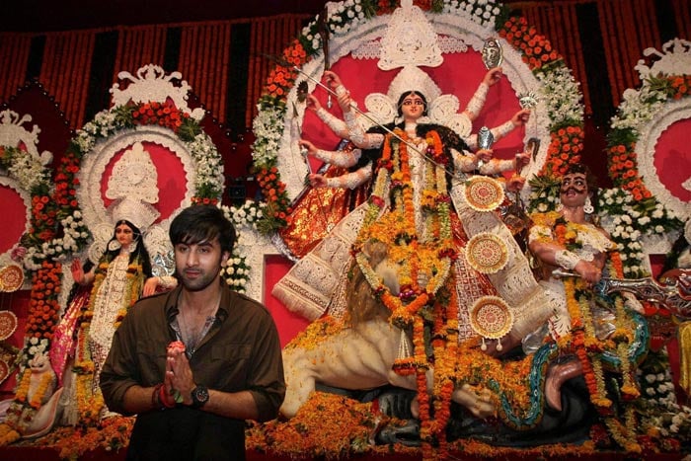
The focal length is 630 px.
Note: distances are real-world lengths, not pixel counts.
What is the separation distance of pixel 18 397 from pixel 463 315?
366 cm

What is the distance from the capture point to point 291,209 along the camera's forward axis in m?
5.85

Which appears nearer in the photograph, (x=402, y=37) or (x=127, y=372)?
(x=127, y=372)

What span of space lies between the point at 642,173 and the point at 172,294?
459 cm

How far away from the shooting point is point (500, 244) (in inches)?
183

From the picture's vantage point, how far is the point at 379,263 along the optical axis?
4.71m

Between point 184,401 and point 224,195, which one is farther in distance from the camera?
point 224,195

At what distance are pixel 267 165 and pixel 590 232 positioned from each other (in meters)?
2.87

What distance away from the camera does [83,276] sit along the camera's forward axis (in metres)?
5.59

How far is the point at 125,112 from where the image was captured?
6383 mm

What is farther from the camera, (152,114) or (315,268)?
(152,114)

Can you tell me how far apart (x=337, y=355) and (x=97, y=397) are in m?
1.96

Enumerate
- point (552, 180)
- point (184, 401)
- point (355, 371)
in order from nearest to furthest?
point (184, 401) < point (355, 371) < point (552, 180)

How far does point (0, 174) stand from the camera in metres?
6.54

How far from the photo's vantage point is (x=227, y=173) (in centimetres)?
640

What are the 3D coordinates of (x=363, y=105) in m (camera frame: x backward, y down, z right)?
(-6.21, -1.23, 0.18)

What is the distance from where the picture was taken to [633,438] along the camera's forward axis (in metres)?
4.07

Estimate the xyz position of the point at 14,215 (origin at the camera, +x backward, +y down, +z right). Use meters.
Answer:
(-6.45, -0.15, -3.37)

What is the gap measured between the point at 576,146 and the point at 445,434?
279 cm

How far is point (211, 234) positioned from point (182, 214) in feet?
0.55

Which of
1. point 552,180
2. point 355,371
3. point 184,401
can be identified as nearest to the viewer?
point 184,401

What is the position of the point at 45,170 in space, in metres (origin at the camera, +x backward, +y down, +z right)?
(-6.47, -0.62, -3.06)

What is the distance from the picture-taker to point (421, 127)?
5.60 meters
